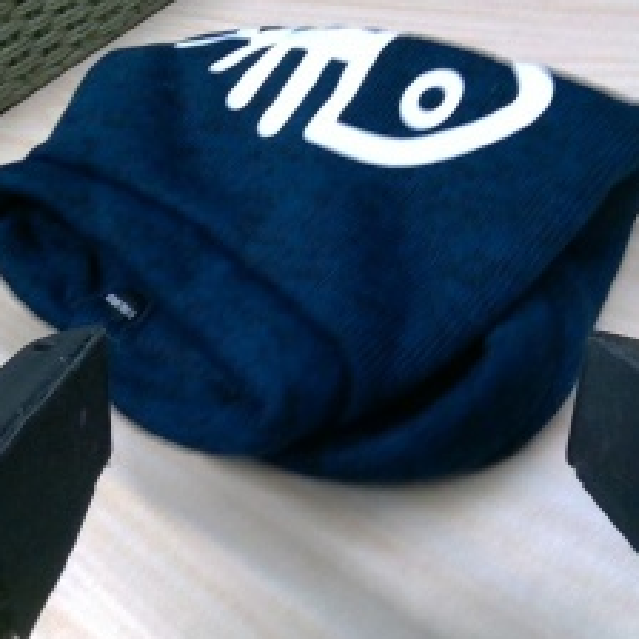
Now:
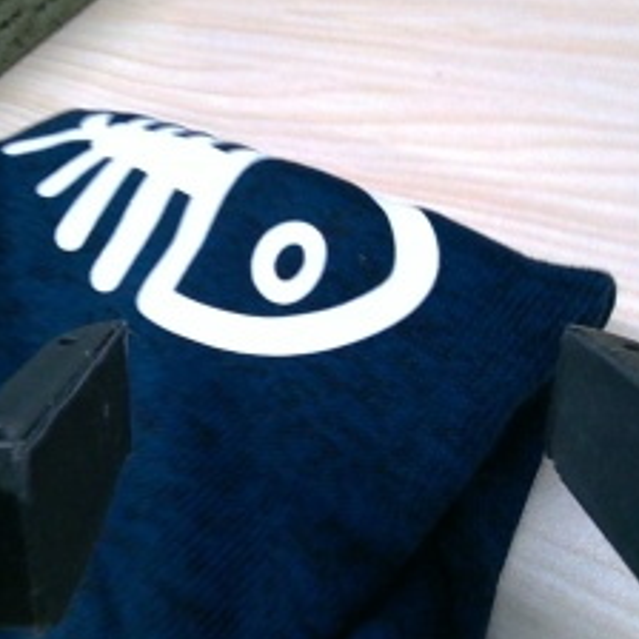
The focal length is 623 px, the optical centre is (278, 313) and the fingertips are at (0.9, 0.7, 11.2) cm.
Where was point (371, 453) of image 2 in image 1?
[506, 207]
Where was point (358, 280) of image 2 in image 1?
[490, 103]
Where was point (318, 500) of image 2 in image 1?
[463, 243]
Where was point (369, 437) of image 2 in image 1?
[503, 199]
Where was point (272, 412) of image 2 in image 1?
[420, 198]
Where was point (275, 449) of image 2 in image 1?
[424, 221]
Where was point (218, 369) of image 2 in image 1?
[373, 174]
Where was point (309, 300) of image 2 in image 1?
[449, 121]
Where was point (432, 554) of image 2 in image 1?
[559, 267]
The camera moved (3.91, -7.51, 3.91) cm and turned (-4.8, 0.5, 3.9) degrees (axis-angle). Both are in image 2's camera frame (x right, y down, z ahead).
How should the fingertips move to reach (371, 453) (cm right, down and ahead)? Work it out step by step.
Match in image 1: (506, 207)
Lens distortion: small
With the camera's turn undone = (506, 207) rotated by (4.8, -0.5, -3.9) degrees = (494, 137)
Shift in y = 137 - 453 = -316 px
Pixels from centre = 137 - 313 = -176 px
Depth = (focal length * move down - pixels from centre * move ahead) / shift = (623 * (-7.51) - (-176) * 3.91) / (-316) = (-4678.73 - (-688.16)) / (-316) = -3990.57 / (-316) = 12.6 cm
Right of the camera = (x - centre x) * depth / focal length = (371 - 278) * 12.6 / 623 = 1.9 cm
Down from the camera = (y - centre y) * depth / focal length = (453 - 313) * 12.6 / 623 = 2.8 cm
From the fingertips = (right, down, depth) - fingertips = (1.9, 2.8, 12.6) - (0.9, 0.7, 11.2) = (1.0, 2.1, 1.4) cm
Between the fingers? no
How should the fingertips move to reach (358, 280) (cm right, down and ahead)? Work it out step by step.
Match in image 1: (490, 103)
Lens distortion: small
With the camera's turn undone = (490, 103) rotated by (4.8, -0.5, -3.9) degrees = (474, 29)
Shift in y = 29 - 280 = -251 px
Pixels from centre = 29 - 313 = -284 px
Depth = (focal length * move down - pixels from centre * move ahead) / shift = (623 * (-7.51) - (-284) * 3.91) / (-251) = (-4678.73 - (-1110.44)) / (-251) = -3568.29 / (-251) = 14.2 cm
Right of the camera = (x - centre x) * depth / focal length = (358 - 278) * 14.2 / 623 = 1.8 cm
Down from the camera = (y - centre y) * depth / focal length = (280 - 313) * 14.2 / 623 = -0.8 cm
From the fingertips = (right, down, depth) - fingertips = (1.8, -0.8, 14.2) - (0.9, 0.7, 11.2) = (0.9, -1.5, 3.0) cm
Between the fingers? no
